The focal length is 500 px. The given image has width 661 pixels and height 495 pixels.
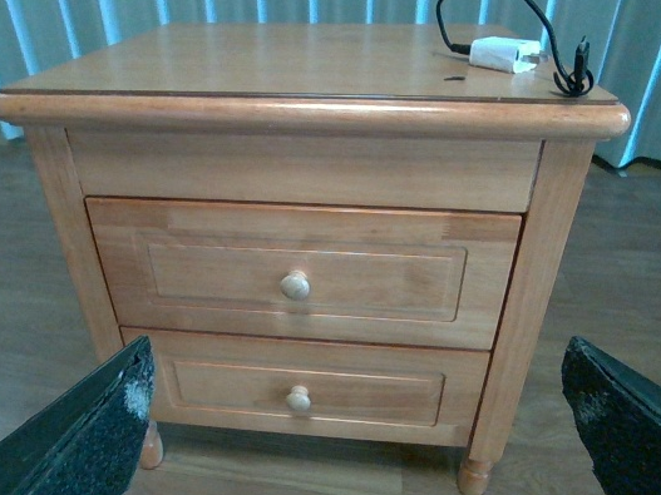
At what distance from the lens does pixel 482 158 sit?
37.9 centimetres

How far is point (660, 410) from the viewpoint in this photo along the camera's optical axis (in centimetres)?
7.8

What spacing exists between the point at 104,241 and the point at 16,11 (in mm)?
1304

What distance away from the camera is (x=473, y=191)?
0.40 meters

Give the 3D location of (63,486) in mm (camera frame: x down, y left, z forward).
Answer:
(34, 37, 68)

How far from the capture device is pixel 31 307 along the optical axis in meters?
0.91

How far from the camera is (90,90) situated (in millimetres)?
373

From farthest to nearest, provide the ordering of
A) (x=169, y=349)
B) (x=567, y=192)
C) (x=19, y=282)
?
1. (x=19, y=282)
2. (x=169, y=349)
3. (x=567, y=192)

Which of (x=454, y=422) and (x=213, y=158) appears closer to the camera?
(x=213, y=158)

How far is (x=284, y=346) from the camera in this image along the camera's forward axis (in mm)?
501

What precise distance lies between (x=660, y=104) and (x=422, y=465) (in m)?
1.28

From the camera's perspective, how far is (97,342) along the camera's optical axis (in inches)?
20.34

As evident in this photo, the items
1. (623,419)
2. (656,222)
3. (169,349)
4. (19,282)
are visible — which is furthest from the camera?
(656,222)

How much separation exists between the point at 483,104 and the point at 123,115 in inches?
10.40

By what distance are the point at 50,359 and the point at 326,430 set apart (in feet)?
1.69

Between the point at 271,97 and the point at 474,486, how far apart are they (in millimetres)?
516

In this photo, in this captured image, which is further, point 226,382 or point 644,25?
point 644,25

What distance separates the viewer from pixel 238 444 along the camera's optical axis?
0.68 m

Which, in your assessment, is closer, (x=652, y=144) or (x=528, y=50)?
(x=528, y=50)

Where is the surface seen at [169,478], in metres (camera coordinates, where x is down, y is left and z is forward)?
(0.296, 0.206, 0.635)

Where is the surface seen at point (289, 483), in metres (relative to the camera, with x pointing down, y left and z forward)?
(0.299, 0.053, 0.635)

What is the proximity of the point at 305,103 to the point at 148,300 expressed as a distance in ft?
0.84

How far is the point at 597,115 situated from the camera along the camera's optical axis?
345 mm
